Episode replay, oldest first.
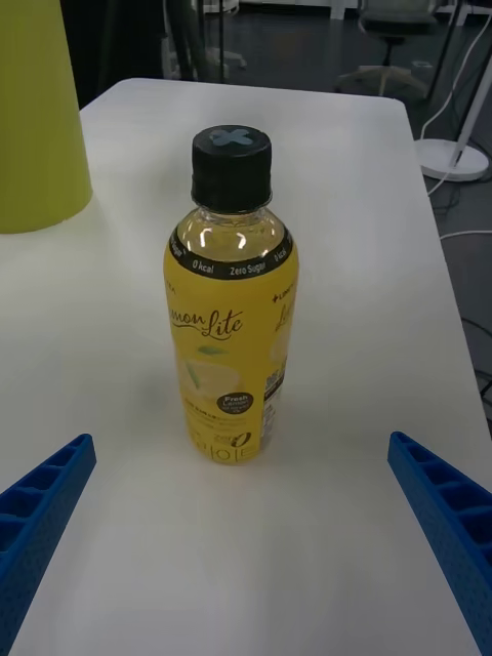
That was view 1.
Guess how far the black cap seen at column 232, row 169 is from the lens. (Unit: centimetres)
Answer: Roughly 14.1cm.
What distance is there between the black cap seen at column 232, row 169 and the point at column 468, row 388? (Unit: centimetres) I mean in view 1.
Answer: Roughly 27.8cm.
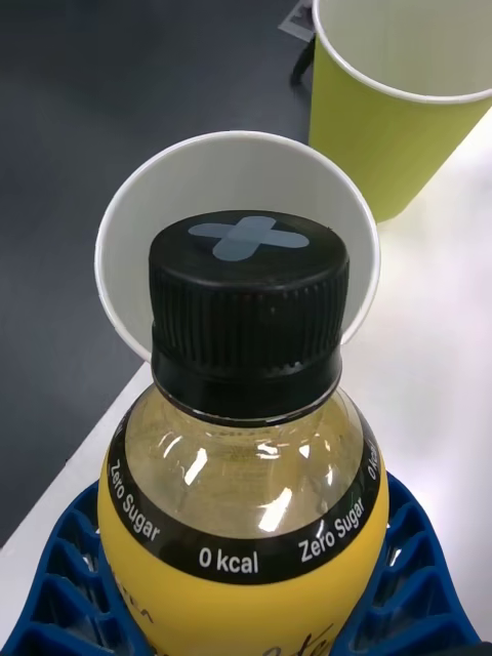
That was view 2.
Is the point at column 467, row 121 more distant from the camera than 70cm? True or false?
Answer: False.
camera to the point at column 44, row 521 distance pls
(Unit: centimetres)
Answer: Roughly 44.7cm.
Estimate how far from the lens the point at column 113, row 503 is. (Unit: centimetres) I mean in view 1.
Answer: Roughly 25.6cm.
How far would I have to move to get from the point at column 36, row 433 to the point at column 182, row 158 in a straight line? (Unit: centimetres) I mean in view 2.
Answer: Roughly 37.6cm.
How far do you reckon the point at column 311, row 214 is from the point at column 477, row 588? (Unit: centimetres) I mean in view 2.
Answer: Roughly 42.6cm.
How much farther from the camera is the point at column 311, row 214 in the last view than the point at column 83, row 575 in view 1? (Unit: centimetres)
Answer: 13.8cm.
